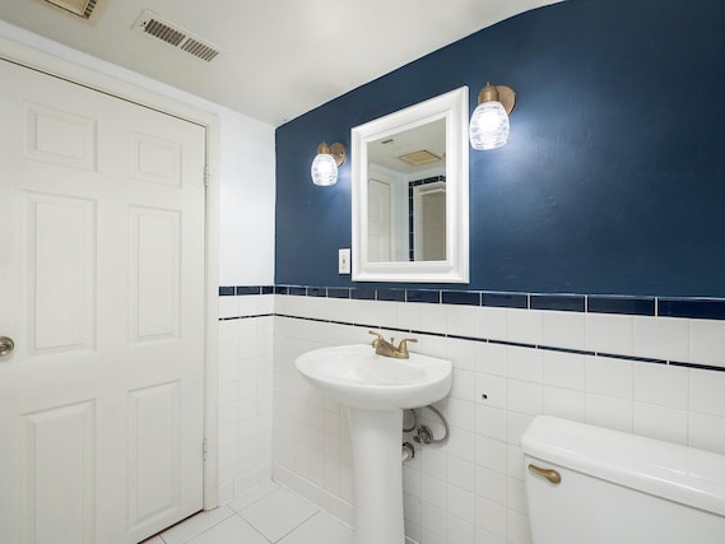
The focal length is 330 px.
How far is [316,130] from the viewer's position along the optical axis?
72.1 inches

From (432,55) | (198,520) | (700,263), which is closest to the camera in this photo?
(700,263)

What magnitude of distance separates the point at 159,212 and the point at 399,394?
1363mm

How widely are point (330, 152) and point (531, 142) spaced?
0.97 m

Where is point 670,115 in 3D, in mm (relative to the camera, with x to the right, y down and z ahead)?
(863, -439, 939)

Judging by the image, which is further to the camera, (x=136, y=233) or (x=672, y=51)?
(x=136, y=233)

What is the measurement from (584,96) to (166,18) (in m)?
1.46

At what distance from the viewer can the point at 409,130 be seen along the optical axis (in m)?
1.45

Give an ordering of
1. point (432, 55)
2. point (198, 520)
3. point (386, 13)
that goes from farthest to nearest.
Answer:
point (198, 520), point (432, 55), point (386, 13)

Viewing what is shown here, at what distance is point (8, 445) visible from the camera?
119cm

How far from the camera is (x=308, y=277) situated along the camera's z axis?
6.05 feet

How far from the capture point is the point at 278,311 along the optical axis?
6.54ft

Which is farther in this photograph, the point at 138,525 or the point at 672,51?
the point at 138,525

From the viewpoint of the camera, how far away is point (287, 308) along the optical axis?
6.37ft

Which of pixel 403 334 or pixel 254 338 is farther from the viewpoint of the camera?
pixel 254 338

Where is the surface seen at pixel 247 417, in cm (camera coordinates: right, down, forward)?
(-66, 83, 189)

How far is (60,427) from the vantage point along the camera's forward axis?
130cm

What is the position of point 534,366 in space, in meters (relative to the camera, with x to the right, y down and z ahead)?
(0.59, 0.32, 1.14)

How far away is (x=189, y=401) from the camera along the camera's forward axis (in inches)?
65.1

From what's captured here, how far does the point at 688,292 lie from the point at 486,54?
40.3 inches

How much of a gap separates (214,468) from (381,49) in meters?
2.15

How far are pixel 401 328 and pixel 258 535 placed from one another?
1189 mm

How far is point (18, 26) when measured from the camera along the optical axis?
1212 mm
